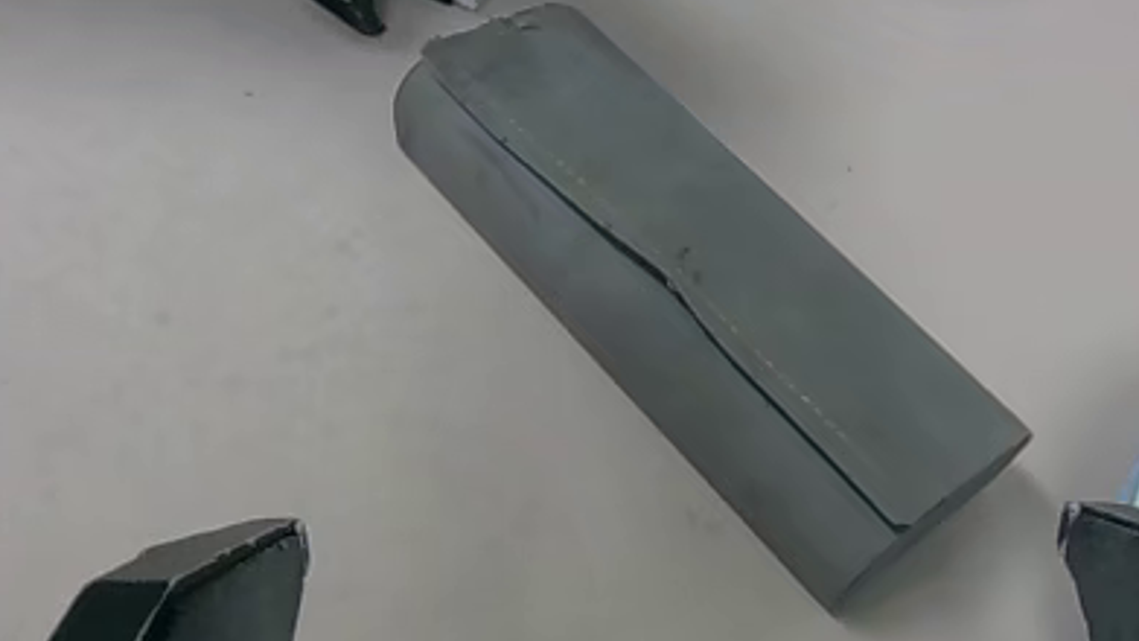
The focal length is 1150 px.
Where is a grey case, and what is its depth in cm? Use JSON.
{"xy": [843, 432], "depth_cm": 21.6}
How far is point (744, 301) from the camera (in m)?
0.230
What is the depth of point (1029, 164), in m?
0.317
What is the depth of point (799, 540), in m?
0.218
